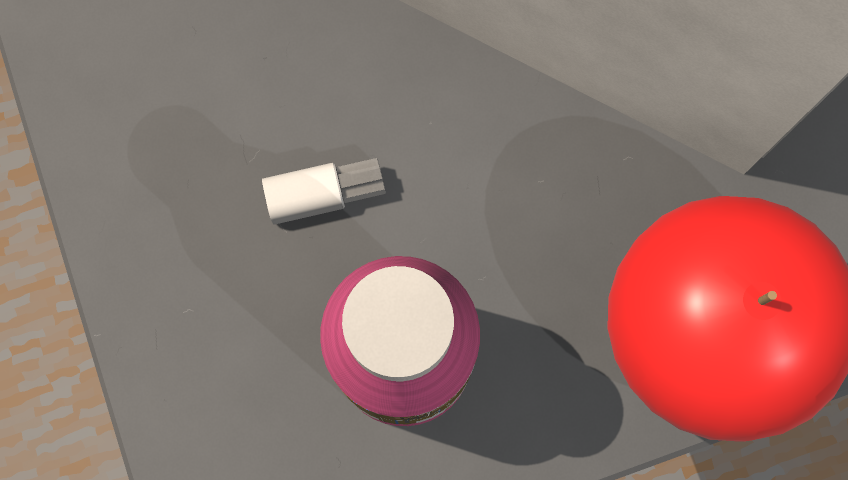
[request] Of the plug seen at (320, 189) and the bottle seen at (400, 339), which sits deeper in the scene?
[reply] the plug
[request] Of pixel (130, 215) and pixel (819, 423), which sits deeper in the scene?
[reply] pixel (819, 423)
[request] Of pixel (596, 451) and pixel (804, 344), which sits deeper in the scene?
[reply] pixel (596, 451)
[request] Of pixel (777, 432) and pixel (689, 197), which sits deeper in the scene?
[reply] pixel (689, 197)
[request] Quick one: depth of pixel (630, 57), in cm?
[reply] approx. 38.4 cm
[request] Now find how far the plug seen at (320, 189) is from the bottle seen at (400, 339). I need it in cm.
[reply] approx. 10.5 cm
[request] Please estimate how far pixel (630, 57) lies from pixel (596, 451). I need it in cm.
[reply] approx. 13.3 cm
